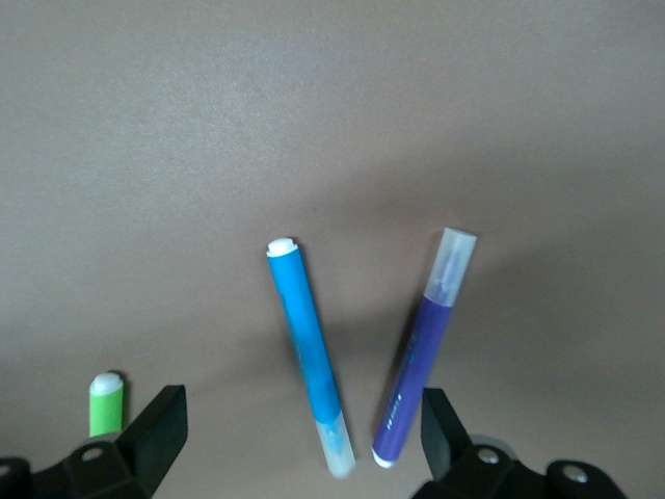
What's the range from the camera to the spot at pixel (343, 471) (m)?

It's about 0.222 meters away.

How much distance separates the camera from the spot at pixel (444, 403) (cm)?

It's roughly 13.3 centimeters from the lens.

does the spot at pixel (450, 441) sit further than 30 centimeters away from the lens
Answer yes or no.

no

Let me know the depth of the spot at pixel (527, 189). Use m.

Estimated at 0.191 meters.

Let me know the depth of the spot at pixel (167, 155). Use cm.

Roughly 19.5 centimeters from the viewpoint.

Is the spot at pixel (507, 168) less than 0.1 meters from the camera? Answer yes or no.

no

